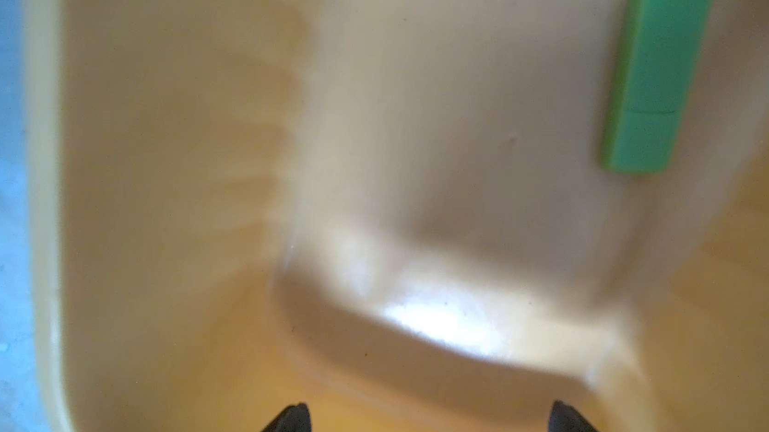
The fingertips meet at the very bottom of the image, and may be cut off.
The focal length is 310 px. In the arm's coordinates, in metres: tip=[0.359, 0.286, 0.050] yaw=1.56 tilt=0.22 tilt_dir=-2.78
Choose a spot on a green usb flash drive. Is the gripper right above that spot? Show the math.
Green usb flash drive: at (668, 7)
Spot straight below the gripper: (423, 352)
Offset right in the image ≈ 0.070 m
Offset up in the image ≈ 0.115 m
Image right, in the arm's axes = (cos(yaw), sin(yaw)) = (cos(1.56), sin(1.56)) = (0.011, 1.000)
Image up, in the arm's axes = (-sin(yaw), cos(yaw)) = (-1.000, 0.011)
Move = offset right × image right + offset up × image up = 0.070 × (0.011, 1.000) + 0.115 × (-1.000, 0.011) = (-0.114, 0.071) m
Target = tip + move = (0.359, 0.286) + (-0.114, 0.071) = (0.245, 0.357) m
Length of the move = √((-0.114)² + 0.071²) = 0.134 m
Lined up (within 0.02 m)? 0.134 ≥ 0.02, so no
